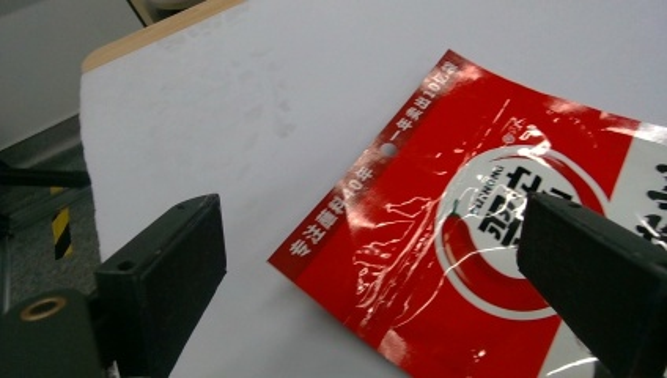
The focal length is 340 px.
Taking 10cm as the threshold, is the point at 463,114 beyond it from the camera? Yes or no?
yes
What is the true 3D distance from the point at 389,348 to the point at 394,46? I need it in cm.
Just about 20cm.
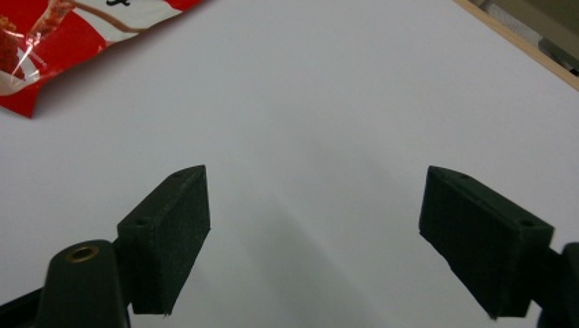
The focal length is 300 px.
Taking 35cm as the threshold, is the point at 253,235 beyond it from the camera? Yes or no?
no
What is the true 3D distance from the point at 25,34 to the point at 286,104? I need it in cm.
Just about 14cm.
